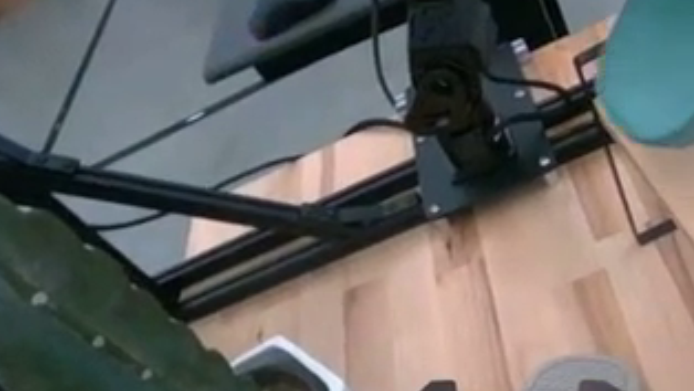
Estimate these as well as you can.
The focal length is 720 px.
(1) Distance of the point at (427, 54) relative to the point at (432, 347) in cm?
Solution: about 23.1 centimetres
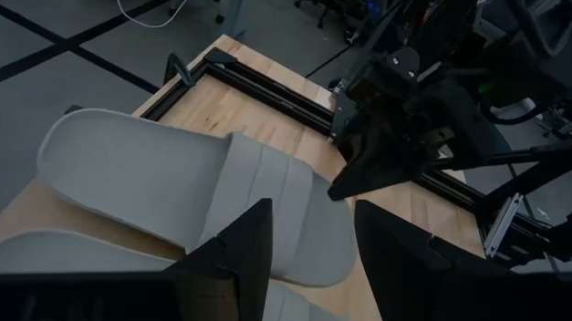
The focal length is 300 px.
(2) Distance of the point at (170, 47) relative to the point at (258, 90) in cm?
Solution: about 168.7 centimetres
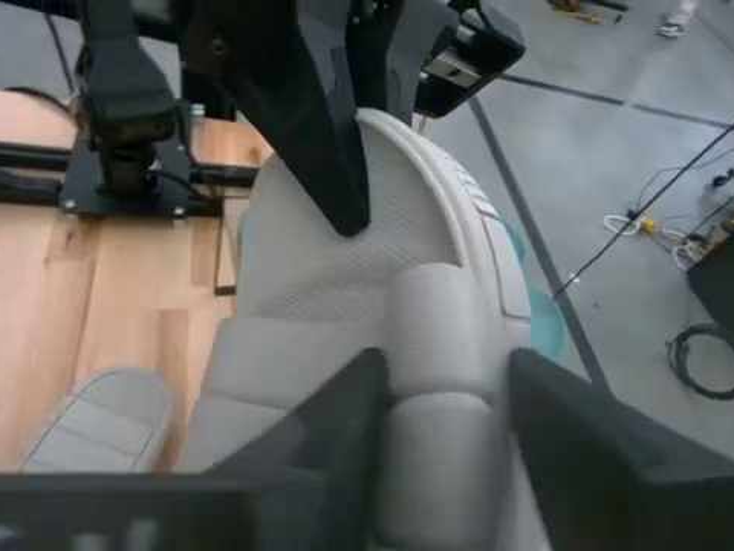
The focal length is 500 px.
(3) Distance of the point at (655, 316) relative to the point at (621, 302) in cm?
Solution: about 16.2 centimetres
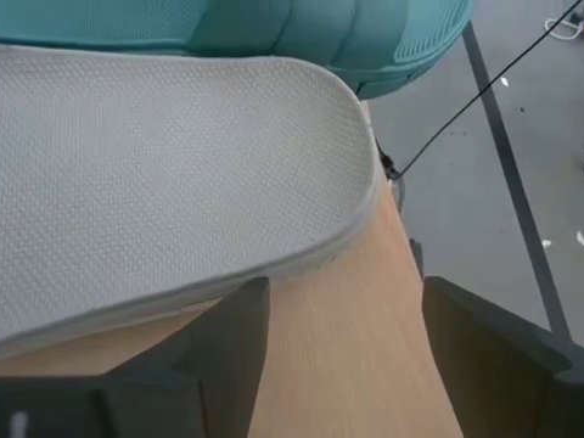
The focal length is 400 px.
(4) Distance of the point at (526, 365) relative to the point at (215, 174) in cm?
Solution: about 9.6 centimetres
